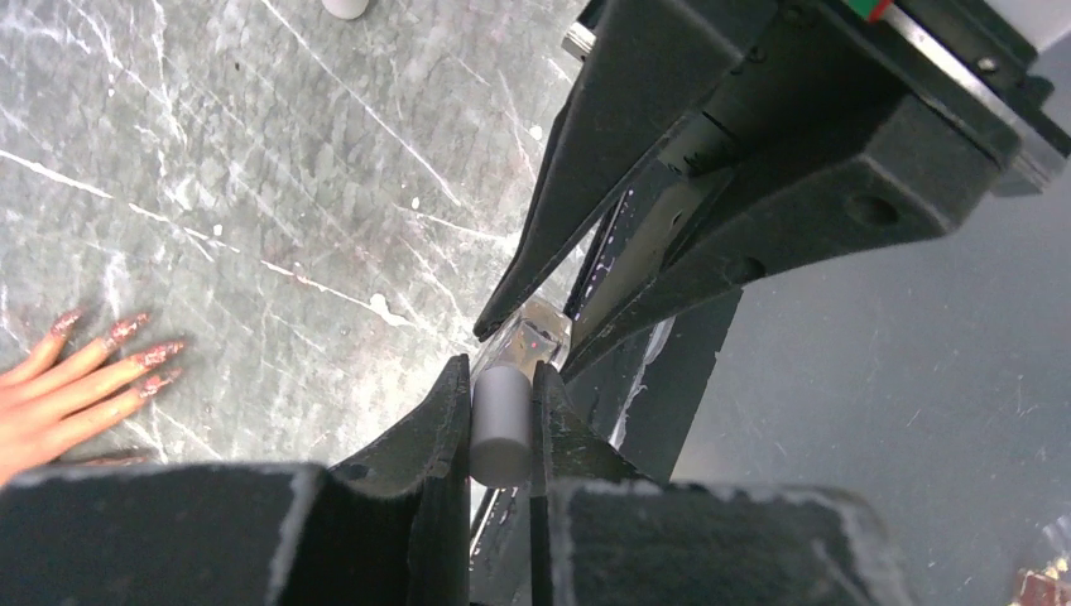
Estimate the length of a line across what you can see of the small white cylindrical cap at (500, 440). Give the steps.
Real size ≈ 3.0 cm
Edge pixels: (500, 366), (500, 487)
Apparent size = 487 - 366 = 121 px
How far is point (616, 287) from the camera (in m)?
0.153
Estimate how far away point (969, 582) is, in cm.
45.0
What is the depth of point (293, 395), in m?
0.395
